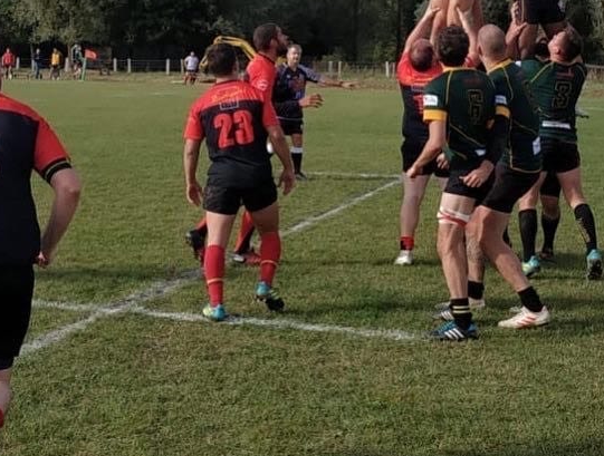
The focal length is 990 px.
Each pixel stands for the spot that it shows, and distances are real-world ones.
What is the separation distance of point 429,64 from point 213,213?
10.4 feet

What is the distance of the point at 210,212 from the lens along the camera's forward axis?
751 centimetres

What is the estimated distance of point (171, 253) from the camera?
981 cm

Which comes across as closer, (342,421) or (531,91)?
(342,421)

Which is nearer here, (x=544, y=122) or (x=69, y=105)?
(x=544, y=122)

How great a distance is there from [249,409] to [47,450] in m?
1.15

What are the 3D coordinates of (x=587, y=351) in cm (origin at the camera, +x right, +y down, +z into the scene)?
(194, 83, 686)

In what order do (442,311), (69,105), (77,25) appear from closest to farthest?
1. (442,311)
2. (69,105)
3. (77,25)

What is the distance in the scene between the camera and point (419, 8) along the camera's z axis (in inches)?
2702

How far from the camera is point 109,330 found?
281 inches

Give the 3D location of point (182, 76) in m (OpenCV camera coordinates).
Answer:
(-7.38, -9.38, 60.76)

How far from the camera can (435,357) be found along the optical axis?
21.9 ft

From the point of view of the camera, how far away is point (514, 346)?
695cm

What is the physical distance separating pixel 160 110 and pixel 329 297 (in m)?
22.8

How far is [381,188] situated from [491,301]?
6215 millimetres

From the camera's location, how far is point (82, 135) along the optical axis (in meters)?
21.6

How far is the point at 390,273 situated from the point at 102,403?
3.92m

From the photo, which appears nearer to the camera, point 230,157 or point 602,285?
point 230,157

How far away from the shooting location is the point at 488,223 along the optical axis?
286 inches

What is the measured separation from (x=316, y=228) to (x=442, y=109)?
459cm

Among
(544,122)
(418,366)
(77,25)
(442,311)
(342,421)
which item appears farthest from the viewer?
(77,25)

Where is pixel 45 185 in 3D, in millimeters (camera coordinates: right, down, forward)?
(-3613, -604, 13990)

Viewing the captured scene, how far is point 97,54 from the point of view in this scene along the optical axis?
224 feet
